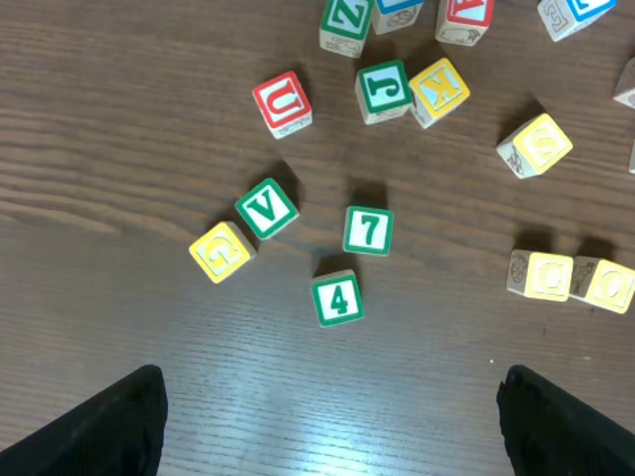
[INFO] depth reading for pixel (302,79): 308 mm
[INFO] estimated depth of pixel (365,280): 311 mm
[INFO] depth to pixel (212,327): 314 mm
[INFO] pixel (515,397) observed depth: 85 mm
